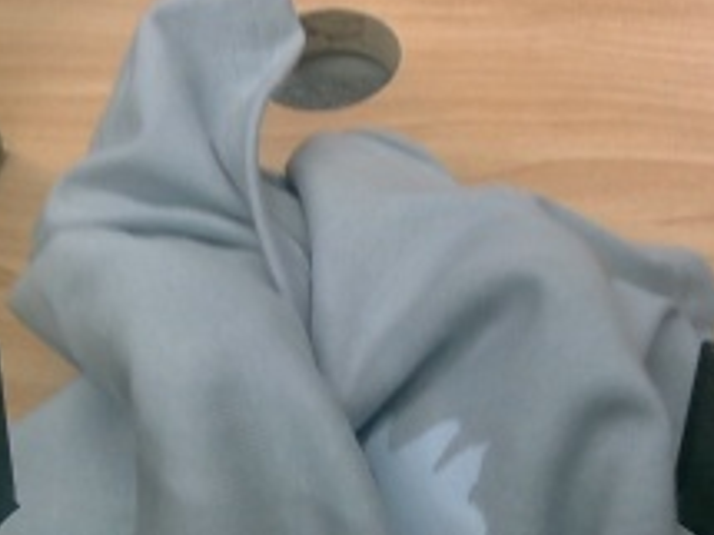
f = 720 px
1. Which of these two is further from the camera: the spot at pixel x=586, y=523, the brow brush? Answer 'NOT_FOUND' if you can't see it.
NOT_FOUND
2. Is the spot at pixel x=227, y=54 farther from the camera than the spot at pixel x=443, y=290, or is it the other way around?
the spot at pixel x=227, y=54
3. Is the spot at pixel x=217, y=520 or is the spot at pixel x=549, y=44 the farther one from the camera?
the spot at pixel x=549, y=44
